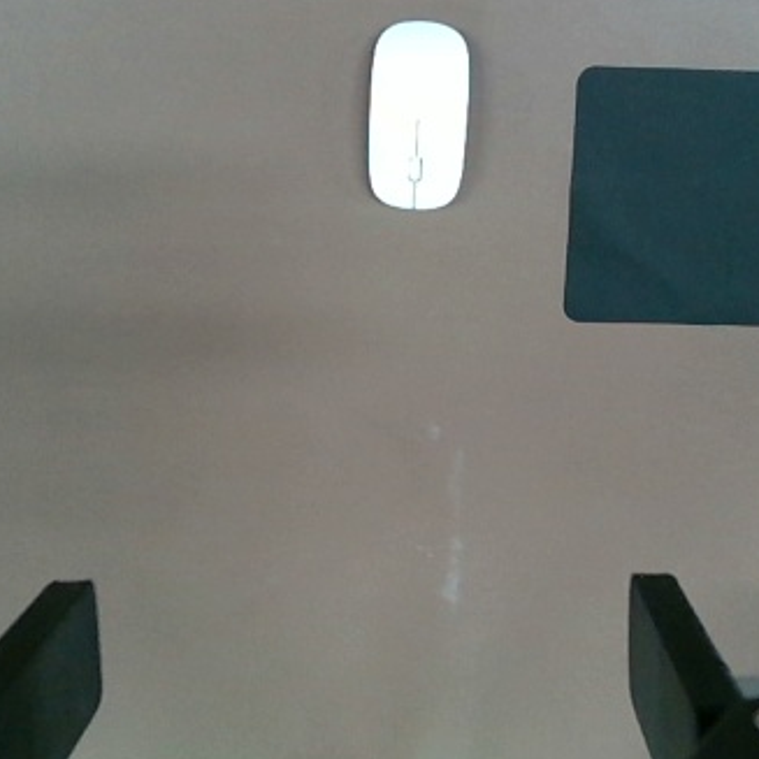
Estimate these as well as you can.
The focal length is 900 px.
true width of the mouse	0.059 m
the mouse end-to-end length	0.113 m
